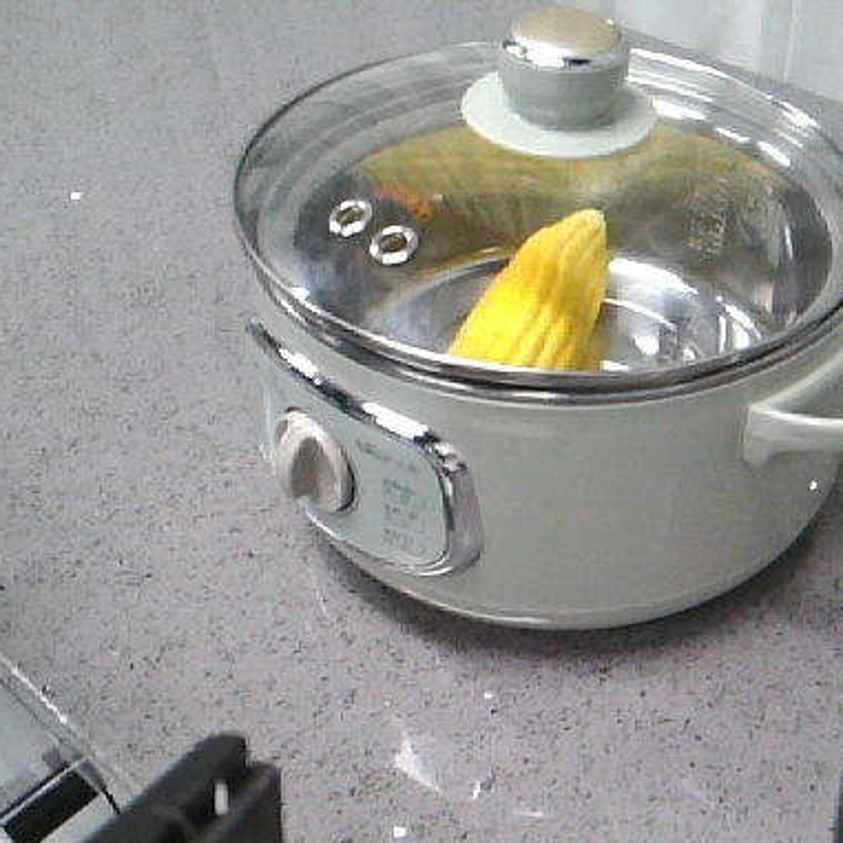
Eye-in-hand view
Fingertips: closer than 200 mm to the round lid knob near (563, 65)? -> no
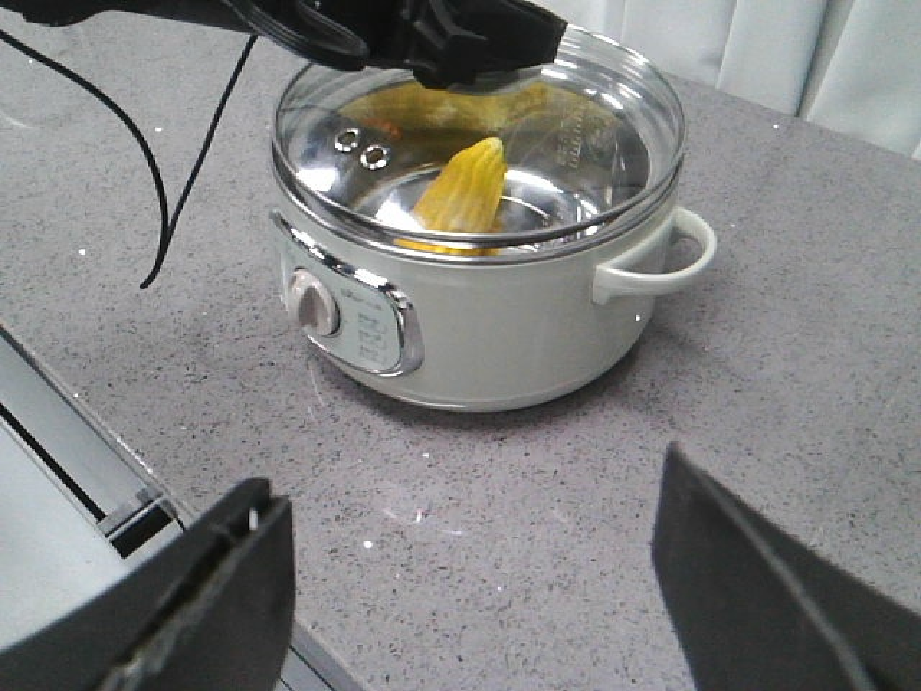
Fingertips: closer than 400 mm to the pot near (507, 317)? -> yes
